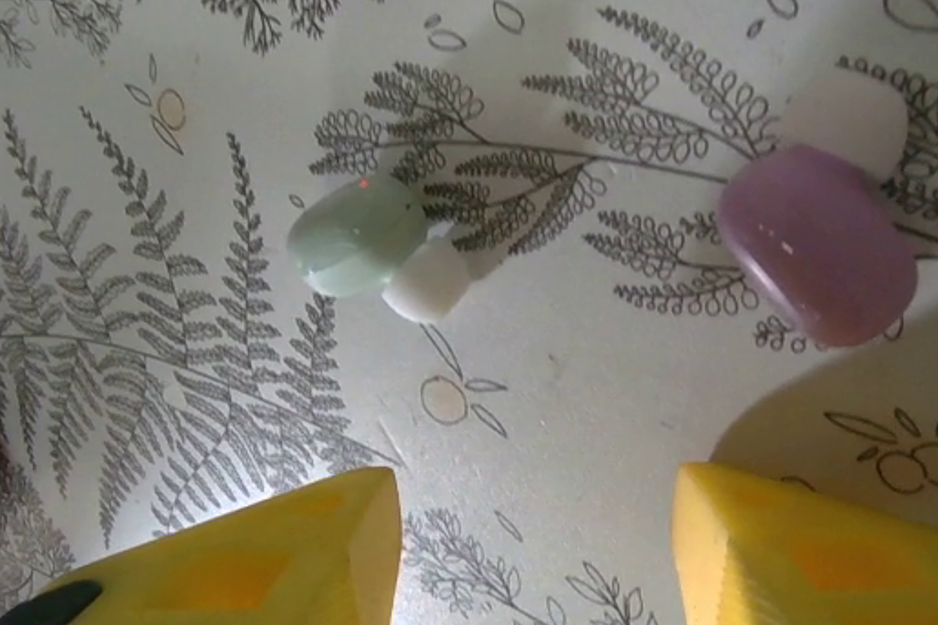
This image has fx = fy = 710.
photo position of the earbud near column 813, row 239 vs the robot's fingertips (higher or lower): Higher
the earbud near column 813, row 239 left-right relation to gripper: Right
